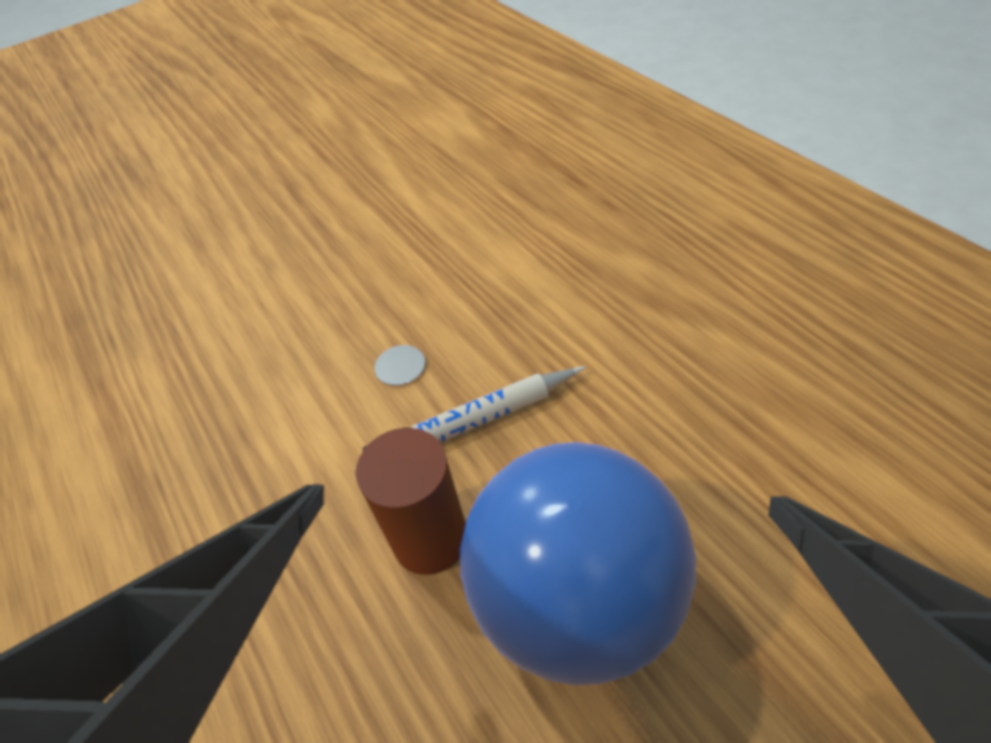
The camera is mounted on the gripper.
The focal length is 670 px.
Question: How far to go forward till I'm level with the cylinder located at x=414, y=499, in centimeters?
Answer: 2.5 cm more.

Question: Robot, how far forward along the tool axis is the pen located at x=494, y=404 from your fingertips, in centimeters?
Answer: 9.8 cm or so.

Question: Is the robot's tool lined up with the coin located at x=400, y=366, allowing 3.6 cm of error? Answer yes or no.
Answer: no

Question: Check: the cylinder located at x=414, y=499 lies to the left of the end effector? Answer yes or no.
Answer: yes

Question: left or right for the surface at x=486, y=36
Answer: Left, no doubt.

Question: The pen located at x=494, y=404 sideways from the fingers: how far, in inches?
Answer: From here, 0.6 in to the left.

